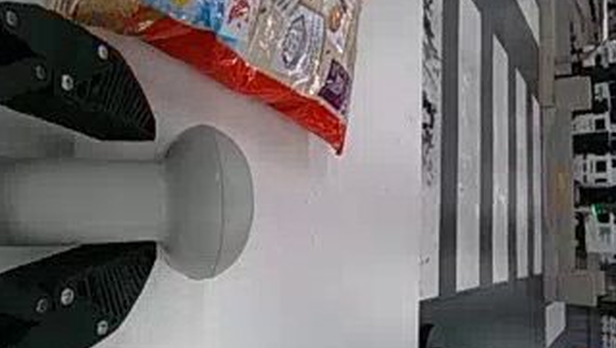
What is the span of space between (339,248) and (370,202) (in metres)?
0.068

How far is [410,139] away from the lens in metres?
0.486

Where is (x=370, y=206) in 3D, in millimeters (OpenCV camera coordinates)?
(59, 32, 403)

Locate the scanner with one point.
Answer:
(210, 204)

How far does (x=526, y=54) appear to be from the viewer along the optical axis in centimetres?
513.1

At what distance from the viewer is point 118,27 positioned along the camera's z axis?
183mm

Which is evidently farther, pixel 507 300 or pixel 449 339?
pixel 507 300

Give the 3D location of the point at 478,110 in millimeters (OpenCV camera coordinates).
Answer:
(1357, -506, 3405)

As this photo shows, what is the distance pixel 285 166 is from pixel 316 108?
0.052 meters

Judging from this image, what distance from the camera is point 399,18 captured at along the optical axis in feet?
1.553

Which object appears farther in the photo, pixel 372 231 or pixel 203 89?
pixel 372 231

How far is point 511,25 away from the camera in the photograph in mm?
4473

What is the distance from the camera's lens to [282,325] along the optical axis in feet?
0.966

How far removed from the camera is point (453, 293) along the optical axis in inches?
109.48

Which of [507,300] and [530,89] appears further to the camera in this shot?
[530,89]

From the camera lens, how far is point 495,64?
391.7cm

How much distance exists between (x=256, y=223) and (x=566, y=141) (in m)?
7.776

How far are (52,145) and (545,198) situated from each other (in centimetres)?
656.0
